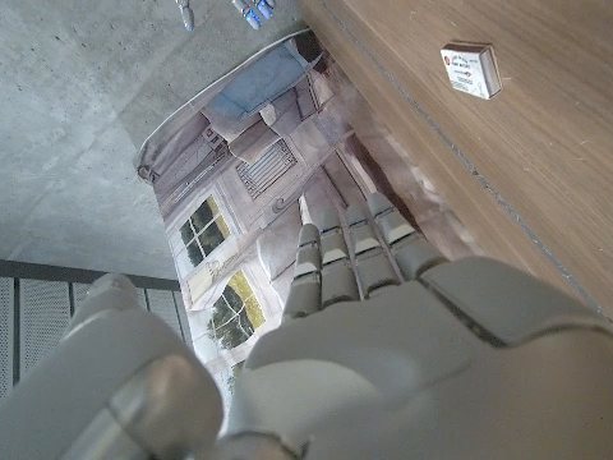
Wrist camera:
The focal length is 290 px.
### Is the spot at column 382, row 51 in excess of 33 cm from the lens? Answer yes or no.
yes

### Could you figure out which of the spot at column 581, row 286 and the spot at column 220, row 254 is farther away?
spot at column 220, row 254

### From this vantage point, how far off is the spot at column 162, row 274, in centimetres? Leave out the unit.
185.5

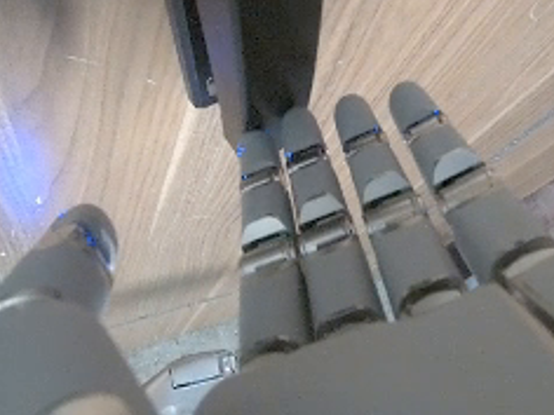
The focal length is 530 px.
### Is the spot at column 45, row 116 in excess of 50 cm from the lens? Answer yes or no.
no

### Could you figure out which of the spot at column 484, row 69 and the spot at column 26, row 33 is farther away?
spot at column 484, row 69

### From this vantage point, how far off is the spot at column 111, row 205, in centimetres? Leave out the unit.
34.9

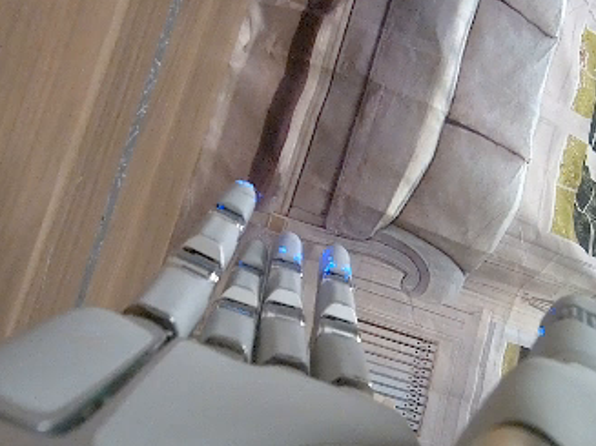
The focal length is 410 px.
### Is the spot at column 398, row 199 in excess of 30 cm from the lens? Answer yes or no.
yes

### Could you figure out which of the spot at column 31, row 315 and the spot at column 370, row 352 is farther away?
spot at column 370, row 352

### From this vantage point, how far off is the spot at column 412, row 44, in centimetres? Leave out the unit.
58.1

